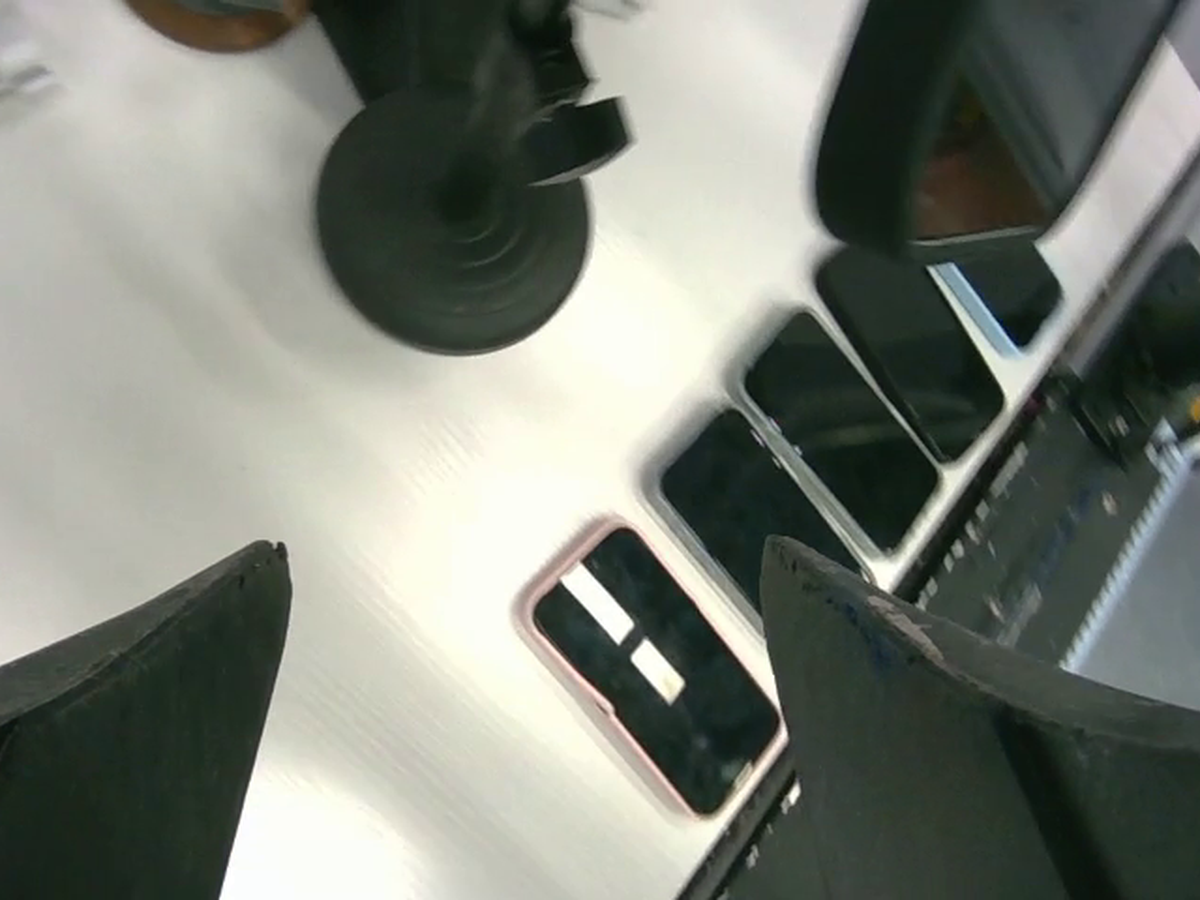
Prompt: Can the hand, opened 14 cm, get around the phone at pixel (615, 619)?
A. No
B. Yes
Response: B

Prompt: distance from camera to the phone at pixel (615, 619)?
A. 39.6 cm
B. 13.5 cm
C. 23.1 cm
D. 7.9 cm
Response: A

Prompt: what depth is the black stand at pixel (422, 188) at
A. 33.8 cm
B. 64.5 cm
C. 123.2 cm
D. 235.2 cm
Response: A

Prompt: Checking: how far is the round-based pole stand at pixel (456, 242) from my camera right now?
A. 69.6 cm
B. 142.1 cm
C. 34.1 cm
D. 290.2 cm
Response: C

